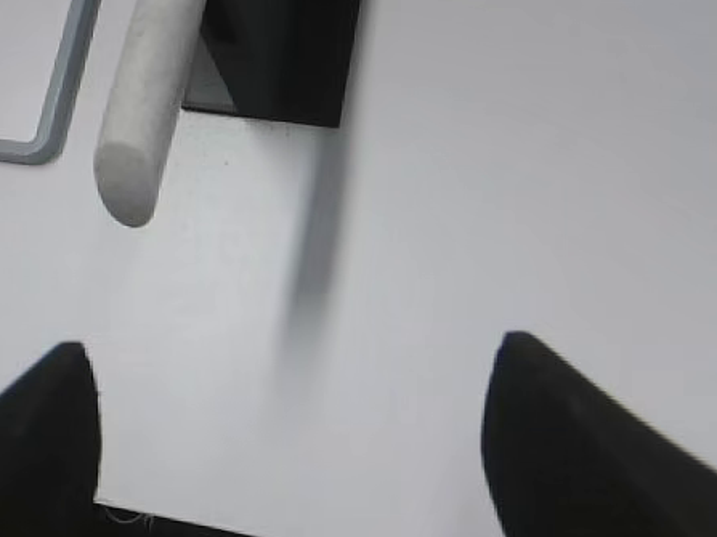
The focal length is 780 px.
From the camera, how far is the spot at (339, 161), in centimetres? 36.6 centimetres.
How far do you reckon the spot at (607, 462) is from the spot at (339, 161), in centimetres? 29.1 centimetres.
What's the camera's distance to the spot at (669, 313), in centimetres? 34.5 centimetres.
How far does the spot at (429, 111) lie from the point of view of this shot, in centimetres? 36.9 centimetres.
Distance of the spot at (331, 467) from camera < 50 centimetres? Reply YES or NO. YES.
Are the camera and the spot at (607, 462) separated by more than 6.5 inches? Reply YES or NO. NO.
